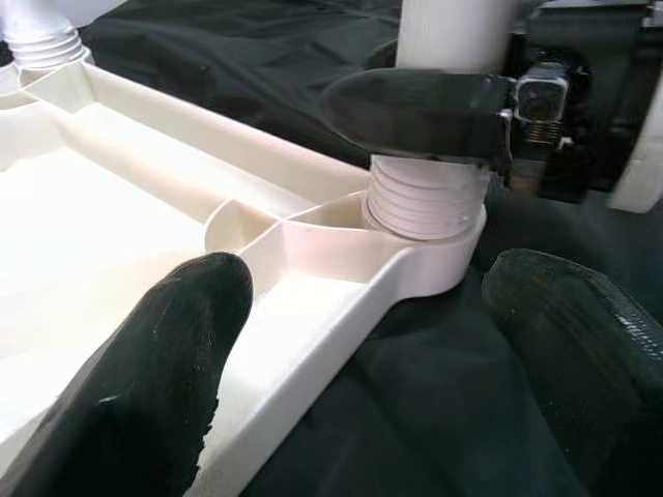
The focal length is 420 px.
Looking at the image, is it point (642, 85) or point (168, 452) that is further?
point (642, 85)

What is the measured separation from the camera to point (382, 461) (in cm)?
16.7

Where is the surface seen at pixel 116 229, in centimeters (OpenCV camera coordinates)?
(-12.9, -1.0, 24.8)

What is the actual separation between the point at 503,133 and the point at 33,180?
310mm

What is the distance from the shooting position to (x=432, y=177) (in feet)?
0.547

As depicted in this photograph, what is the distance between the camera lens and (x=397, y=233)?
7.51 inches

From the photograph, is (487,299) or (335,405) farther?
(335,405)

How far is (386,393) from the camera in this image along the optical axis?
0.613 ft

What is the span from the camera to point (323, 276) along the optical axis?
0.207m

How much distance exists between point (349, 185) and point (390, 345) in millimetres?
89

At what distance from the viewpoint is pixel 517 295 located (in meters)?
0.086

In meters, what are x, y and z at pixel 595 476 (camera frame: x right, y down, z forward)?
(0.039, 0.035, 0.064)

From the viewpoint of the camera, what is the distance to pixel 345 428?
0.577 ft

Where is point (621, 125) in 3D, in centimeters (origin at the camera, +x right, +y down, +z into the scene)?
(7.7, -3.3, 11.3)

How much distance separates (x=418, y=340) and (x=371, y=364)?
0.087 ft

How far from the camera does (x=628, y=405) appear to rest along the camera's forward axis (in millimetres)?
59

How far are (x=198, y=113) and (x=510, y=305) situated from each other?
0.842 feet

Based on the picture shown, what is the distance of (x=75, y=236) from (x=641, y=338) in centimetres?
27.2

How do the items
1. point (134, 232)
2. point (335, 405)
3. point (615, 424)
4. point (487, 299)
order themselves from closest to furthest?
point (615, 424), point (487, 299), point (335, 405), point (134, 232)

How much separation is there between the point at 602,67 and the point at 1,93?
0.378 meters

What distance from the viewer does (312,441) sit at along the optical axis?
0.171m

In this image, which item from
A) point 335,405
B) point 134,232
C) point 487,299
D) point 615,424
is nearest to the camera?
point 615,424

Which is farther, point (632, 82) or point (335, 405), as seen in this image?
point (335, 405)
